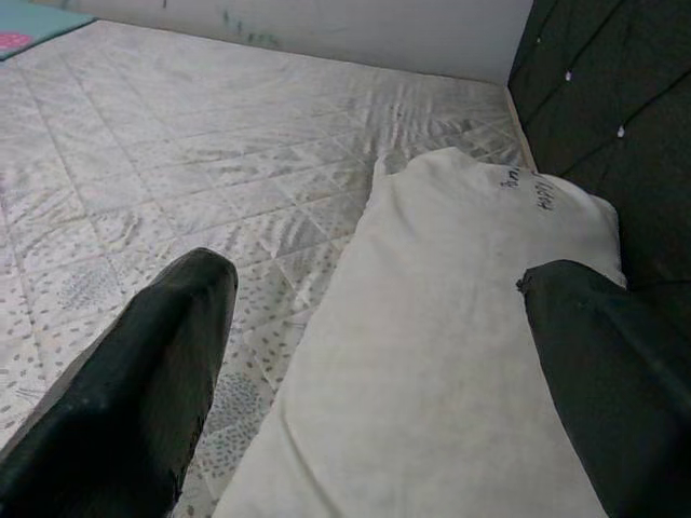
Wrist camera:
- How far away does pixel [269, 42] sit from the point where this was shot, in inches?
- approx. 50.5 in
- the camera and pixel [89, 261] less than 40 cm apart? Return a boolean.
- false
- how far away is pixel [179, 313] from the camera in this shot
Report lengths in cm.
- approx. 7.0 cm
